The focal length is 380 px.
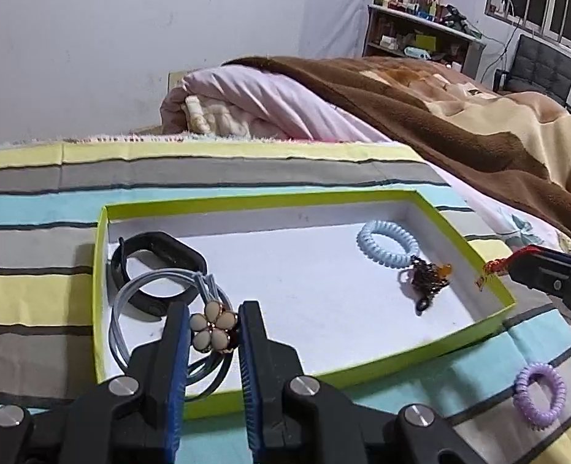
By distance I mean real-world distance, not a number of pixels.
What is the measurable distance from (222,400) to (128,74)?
4.259 feet

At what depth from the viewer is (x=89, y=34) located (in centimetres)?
96.9

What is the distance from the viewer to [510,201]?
57.4cm

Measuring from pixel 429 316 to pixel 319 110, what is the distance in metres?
0.432

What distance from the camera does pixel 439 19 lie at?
6.663 ft

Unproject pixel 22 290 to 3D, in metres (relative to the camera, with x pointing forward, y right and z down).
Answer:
(0.200, -0.169, 0.041)

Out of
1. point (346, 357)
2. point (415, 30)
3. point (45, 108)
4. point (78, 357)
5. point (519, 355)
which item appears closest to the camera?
point (78, 357)

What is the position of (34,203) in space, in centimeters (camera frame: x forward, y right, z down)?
(26.9, -21.2, -2.3)

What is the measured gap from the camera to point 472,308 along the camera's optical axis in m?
0.277

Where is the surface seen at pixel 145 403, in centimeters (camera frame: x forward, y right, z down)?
(6.9, -2.8, 3.6)

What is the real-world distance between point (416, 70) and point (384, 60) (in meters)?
0.167

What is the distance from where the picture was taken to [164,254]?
0.799 ft

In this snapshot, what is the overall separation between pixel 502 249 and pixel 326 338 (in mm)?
245

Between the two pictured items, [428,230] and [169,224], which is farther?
[428,230]

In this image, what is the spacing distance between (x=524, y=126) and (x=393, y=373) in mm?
733

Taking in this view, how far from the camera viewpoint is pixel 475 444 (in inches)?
7.27

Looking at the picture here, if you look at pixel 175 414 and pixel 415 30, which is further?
pixel 415 30

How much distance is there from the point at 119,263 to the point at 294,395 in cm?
18.4

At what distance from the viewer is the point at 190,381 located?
112 mm

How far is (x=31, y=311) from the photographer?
7.54 inches

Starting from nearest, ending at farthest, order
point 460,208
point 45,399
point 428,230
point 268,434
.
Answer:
point 268,434
point 45,399
point 428,230
point 460,208

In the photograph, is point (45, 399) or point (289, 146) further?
point (289, 146)

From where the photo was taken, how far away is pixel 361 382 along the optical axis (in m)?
0.207
